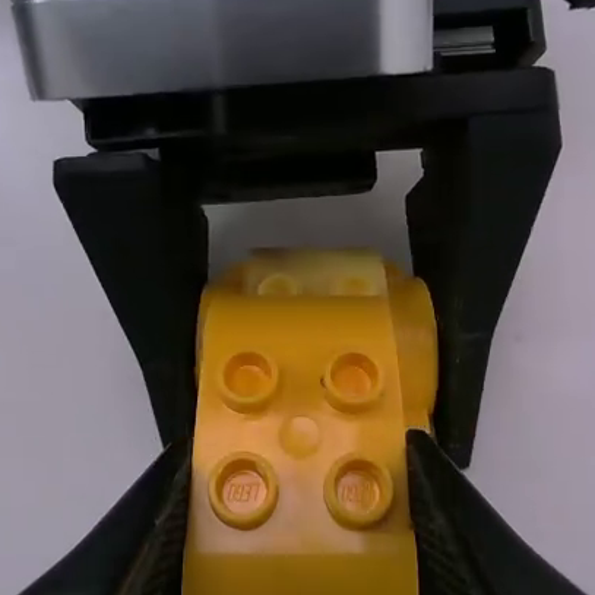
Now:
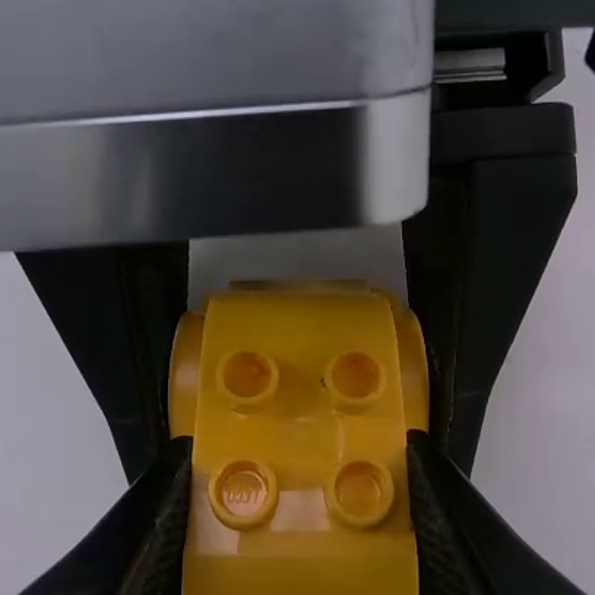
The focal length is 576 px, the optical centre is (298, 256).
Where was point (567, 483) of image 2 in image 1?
[574, 456]
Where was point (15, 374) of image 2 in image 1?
[50, 354]
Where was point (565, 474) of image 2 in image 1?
[571, 448]
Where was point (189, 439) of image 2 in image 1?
on the gripper
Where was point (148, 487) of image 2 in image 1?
on the gripper
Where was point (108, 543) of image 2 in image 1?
on the gripper
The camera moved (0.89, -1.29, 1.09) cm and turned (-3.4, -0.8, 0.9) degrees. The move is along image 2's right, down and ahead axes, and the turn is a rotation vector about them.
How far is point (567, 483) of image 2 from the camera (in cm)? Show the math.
Same point in image 1: (574, 456)
Lens distortion: small
Without the rotation = (574, 456) rotated by (3.4, 0.8, -0.9) degrees = (582, 415)
Disparity in y = 415 - 483 = -68 px
Pixels from centre = 415 - 256 = 159 px
Depth = (focal length * move down - pixels from centre * move ahead) / disparity = (576 * (-1.29) - 159 * 1.09) / (-68) = (-743.04 - 173.31) / (-68) = -916.35 / (-68) = 13.5 cm
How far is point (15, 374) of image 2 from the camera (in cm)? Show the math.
Same point in image 1: (50, 354)
Lens distortion: small
Without the rotation = (50, 354) rotated by (3.4, 0.8, -0.9) degrees = (63, 322)
Disparity in y = 322 - 374 = -52 px
Pixels from centre = 322 - 256 = 66 px
Depth = (focal length * move down - pixels from centre * move ahead) / disparity = (576 * (-1.29) - 66 * 1.09) / (-52) = (-743.04 - 71.94) / (-52) = -814.98 / (-52) = 15.7 cm
